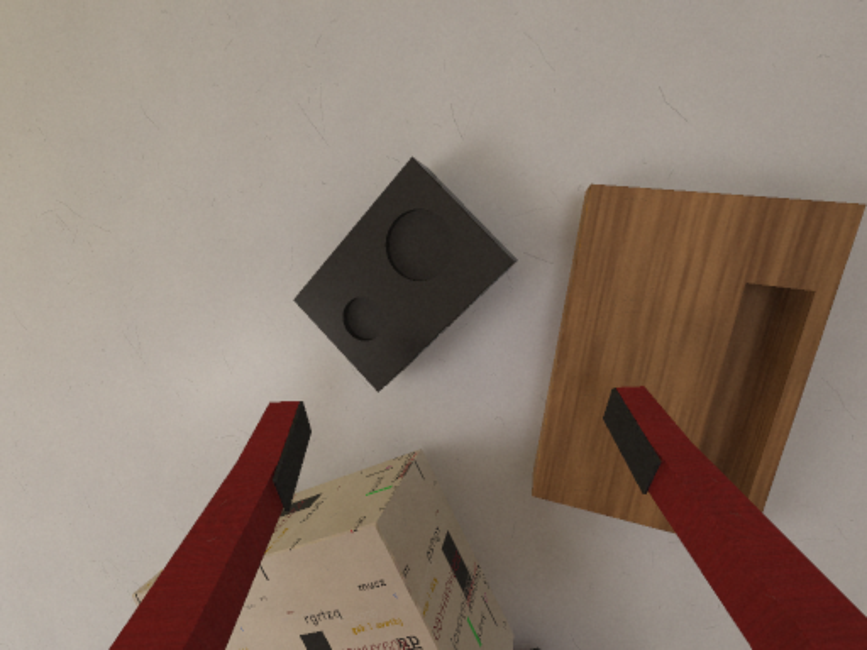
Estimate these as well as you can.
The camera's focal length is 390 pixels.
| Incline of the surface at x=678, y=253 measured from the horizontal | 0 degrees |
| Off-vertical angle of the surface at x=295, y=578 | 90 degrees |
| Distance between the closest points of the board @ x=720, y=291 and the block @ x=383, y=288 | 0.9 inches |
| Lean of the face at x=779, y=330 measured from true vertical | 1 degree |
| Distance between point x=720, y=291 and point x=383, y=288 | 5.1 inches |
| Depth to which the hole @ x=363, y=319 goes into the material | 0.2 inches |
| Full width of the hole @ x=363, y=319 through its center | 0.8 inches |
